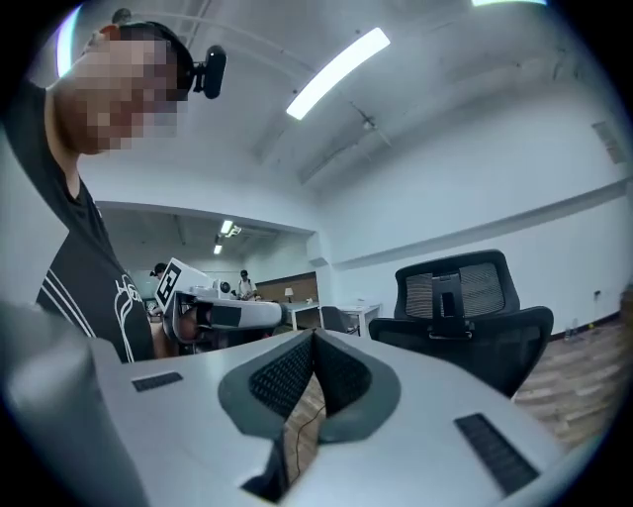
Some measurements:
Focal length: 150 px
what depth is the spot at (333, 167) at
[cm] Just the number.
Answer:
234.4
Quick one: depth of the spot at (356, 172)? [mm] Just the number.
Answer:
2224
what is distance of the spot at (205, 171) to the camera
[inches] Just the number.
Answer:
60.7
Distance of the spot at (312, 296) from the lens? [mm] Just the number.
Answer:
2919
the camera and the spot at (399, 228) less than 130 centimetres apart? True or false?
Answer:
False
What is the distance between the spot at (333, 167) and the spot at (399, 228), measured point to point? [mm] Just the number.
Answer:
1495
